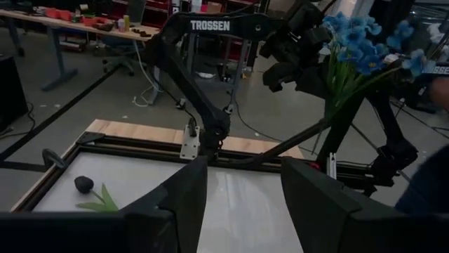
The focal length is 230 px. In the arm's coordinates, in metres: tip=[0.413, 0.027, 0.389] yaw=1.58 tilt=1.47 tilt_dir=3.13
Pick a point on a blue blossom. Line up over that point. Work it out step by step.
Blue blossom: pixel (353, 36)
Spot straight below the gripper: below the image
Gap right in the image ≈ 0.182 m
Gap up in the image ≈ 0.297 m
Image right, in the arm's axes = (cos(yaw), sin(yaw)) = (cos(1.58), sin(1.58)) = (-0.009, 1.000)
Image up, in the arm's axes = (-sin(yaw), cos(yaw)) = (-1.000, -0.009)
Move = gap right × image right + gap up × image up = 0.182 × (-0.009, 1.000) + 0.297 × (-1.000, -0.009) = (-0.299, 0.179) m
Target = tip + move = (0.413, 0.027) + (-0.299, 0.179) = (0.114, 0.206) m
Distance to move = √((-0.299)² + 0.179²) = 0.348 m
Lined up already (within 0.02 m)? 0.348 ≥ 0.02, so no
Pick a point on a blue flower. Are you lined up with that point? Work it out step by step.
Blue flower: pixel (348, 55)
Spot straight below the gripper: below the image
Gap right in the image ≈ 0.189 m
Gap up in the image ≈ 0.302 m
Image right, in the arm's axes = (cos(yaw), sin(yaw)) = (cos(1.58), sin(1.58)) = (-0.009, 1.000)
Image up, in the arm's axes = (-sin(yaw), cos(yaw)) = (-1.000, -0.009)
Move = gap right × image right + gap up × image up = 0.189 × (-0.009, 1.000) + 0.302 × (-1.000, -0.009) = (-0.304, 0.186) m
Target = tip + move = (0.413, 0.027) + (-0.304, 0.186) = (0.109, 0.213) m
Distance to move = √((-0.304)² + 0.186²) = 0.356 m
Lined up (within 0.02 m)? 0.356 ≥ 0.02, so no
